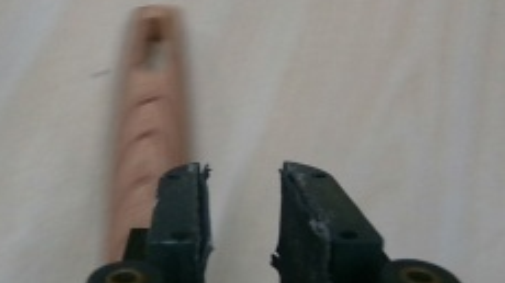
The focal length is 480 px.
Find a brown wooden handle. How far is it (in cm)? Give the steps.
Pixel: (148, 126)
Edge pixels: (115, 131), (189, 136)
Size in pixels = √((189 - 115)² + (136 - 131)²) = 74 px
Real size ≈ 2.4 cm
Distance from the camera = focal length × real size / size in pixels = 480 × 2.4 / 74 = 15.6 cm
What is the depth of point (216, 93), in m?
0.167
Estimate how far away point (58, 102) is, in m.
0.160
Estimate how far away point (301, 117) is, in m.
0.168
